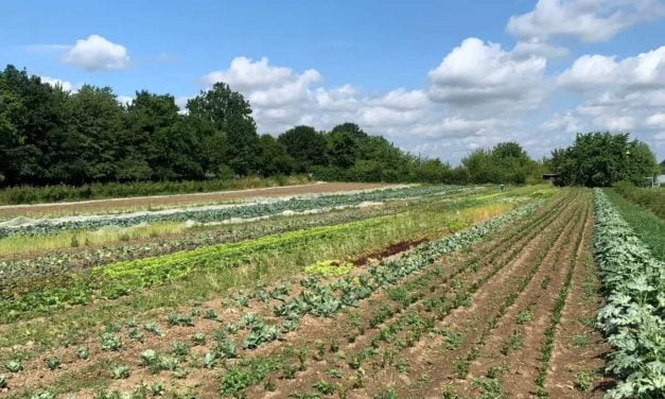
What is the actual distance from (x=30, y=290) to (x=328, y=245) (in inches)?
397

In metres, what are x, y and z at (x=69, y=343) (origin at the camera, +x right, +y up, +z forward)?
(-4.47, -2.44, 9.59)

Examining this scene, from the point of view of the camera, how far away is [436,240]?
2322cm

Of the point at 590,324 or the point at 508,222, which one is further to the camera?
the point at 508,222

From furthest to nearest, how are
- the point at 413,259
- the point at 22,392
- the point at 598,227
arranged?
1. the point at 598,227
2. the point at 413,259
3. the point at 22,392

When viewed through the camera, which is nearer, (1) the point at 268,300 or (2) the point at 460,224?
(1) the point at 268,300

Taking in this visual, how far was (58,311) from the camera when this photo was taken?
12.3 meters

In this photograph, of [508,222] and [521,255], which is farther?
[508,222]

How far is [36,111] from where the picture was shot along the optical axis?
6078cm

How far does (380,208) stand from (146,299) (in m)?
31.8

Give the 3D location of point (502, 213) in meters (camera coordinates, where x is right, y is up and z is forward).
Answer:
(11.09, -0.94, 36.88)

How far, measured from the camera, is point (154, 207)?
46.3 metres

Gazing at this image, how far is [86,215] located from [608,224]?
32.8 m

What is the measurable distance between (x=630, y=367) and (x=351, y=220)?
1035 inches

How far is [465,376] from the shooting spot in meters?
8.45

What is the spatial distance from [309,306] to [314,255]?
6825mm

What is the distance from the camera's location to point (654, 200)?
44.6 meters

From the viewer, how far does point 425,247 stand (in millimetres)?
20984

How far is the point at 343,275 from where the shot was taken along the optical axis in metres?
15.7

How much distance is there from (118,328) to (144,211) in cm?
3368

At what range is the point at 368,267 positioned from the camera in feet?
55.1

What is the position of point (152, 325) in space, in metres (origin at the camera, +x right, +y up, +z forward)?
(-3.25, -2.26, 10.16)

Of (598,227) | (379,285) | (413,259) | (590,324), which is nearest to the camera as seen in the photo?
(590,324)
